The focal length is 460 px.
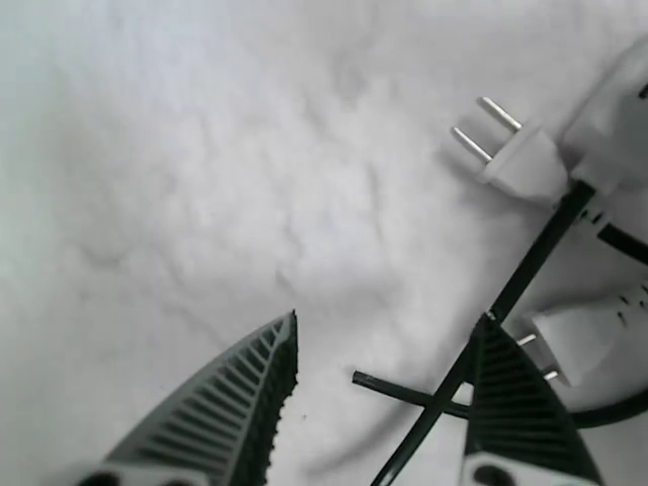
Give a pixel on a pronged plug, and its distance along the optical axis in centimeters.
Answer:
(522, 157), 12.6 centimeters

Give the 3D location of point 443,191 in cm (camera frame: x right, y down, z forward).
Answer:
(3.8, -1.3, 13.3)

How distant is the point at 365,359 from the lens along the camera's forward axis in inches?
5.52

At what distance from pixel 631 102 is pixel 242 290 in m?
0.12

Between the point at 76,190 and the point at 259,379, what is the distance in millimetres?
95

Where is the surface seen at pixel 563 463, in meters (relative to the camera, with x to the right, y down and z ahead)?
(0.043, 0.038, 0.079)

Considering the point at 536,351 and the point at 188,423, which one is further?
the point at 536,351

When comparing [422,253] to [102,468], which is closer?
[102,468]

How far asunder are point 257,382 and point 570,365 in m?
0.08

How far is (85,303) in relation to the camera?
15.3cm

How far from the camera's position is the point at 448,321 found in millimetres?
136

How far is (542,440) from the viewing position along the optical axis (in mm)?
83

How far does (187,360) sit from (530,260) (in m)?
0.11

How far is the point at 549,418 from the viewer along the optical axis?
0.286 ft

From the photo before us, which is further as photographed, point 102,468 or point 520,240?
point 520,240

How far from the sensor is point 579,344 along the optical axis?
0.12 metres

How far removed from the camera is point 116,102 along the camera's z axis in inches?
5.77

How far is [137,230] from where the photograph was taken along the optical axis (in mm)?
149
